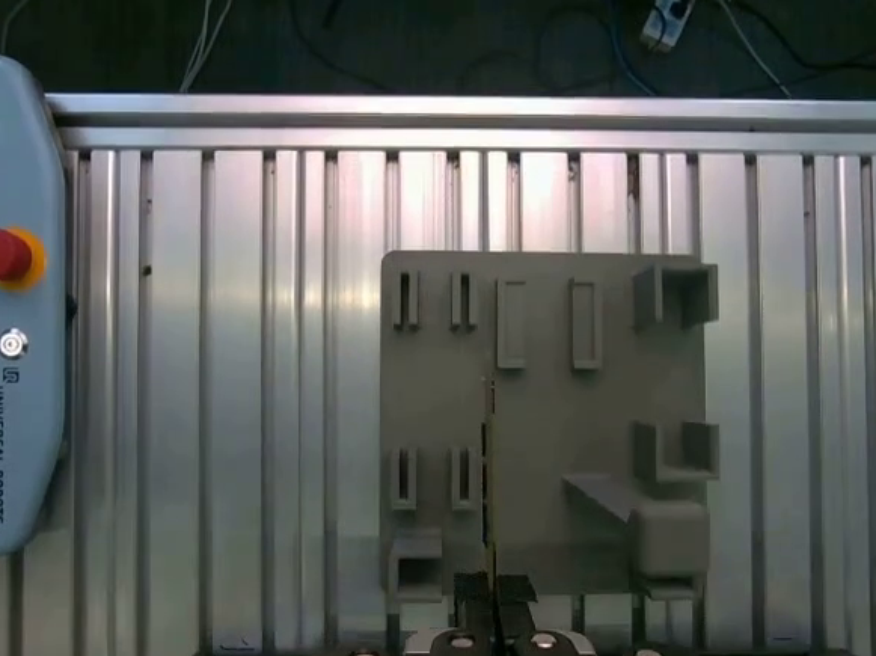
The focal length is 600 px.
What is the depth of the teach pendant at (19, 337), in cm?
35.5
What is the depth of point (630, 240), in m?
0.397
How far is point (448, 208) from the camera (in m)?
0.390
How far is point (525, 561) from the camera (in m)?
0.375
